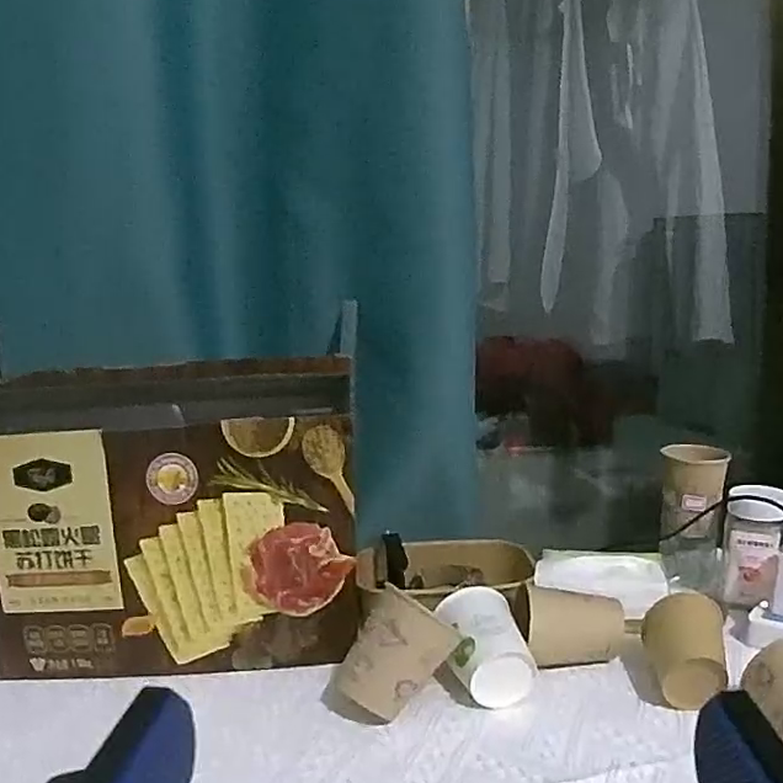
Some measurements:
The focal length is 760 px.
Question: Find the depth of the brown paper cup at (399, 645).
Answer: 0.536 m

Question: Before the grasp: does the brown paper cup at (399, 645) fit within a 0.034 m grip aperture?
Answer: no

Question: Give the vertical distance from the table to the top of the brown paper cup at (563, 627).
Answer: 0.065 m

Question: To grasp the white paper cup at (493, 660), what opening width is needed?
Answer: 0.061 m

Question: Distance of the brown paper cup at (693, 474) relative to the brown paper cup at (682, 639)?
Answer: 0.240 m

